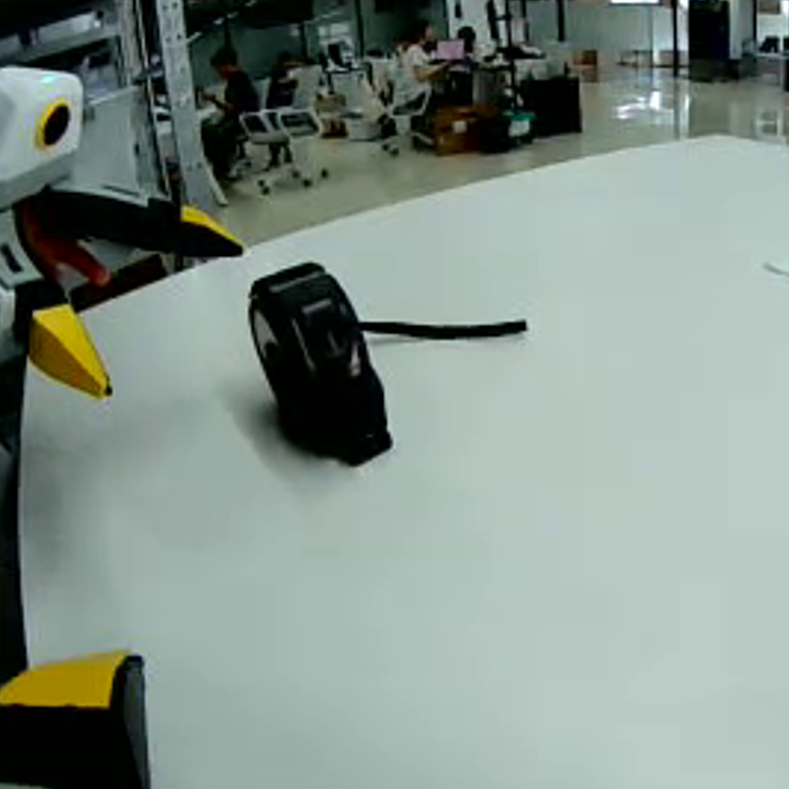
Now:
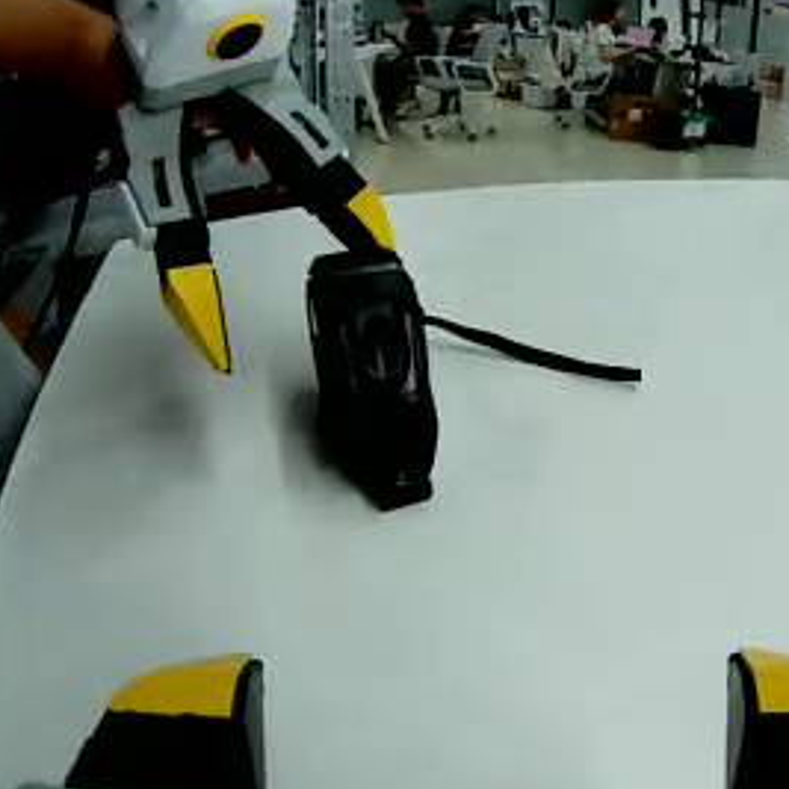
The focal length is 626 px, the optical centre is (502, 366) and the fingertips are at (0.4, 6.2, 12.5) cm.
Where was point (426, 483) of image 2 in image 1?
[386, 435]
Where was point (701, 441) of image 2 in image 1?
[589, 362]
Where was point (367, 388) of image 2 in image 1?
[324, 368]
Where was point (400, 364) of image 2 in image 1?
[346, 344]
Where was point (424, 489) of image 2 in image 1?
[385, 440]
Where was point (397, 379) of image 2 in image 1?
[346, 357]
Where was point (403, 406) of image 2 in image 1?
[352, 379]
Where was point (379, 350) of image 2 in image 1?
[330, 334]
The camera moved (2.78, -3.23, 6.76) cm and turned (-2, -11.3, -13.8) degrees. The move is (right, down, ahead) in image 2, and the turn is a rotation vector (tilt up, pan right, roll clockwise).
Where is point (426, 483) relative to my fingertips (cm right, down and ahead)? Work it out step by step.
Match in image 1: (386, 435)
Lens distortion: small
Without the rotation = (386, 435) rotated by (2, 11.3, 13.8) degrees = (500, 398)
Shift in y = 398 - 483 = -85 px
Pixels from centre = 398 - 366 = 32 px
Depth = (focal length * move down - pixels from centre * move ahead) / shift = (626 * (-3.23) - 32 * 6.76) / (-85) = (-2021.98 - 216.32) / (-85) = -2238.3 / (-85) = 26.3 cm
Right of the camera = (x - centre x) * depth / focal length = (426 - 502) * 26.3 / 626 = -3.2 cm
Down from the camera = (y - centre y) * depth / focal length = (483 - 366) * 26.3 / 626 = 4.9 cm
From the fingertips = (right, down, depth) - fingertips = (-3.2, 4.9, 26.3) - (0.4, 6.2, 12.5) = (-3.6, -1.3, 13.8) cm
Between the fingers? no
